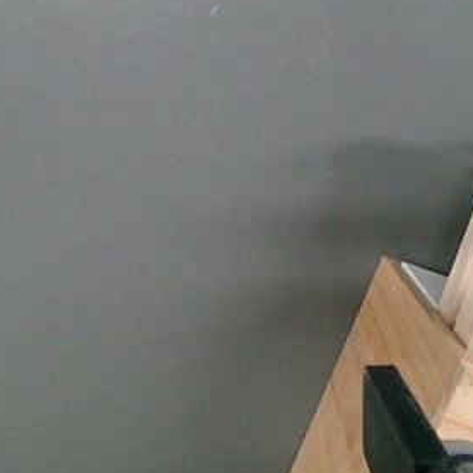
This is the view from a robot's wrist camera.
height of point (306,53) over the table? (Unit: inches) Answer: 0.0 inches.
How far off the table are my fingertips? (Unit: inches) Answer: 15.9 inches.
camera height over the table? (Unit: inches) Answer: 21.9 inches.
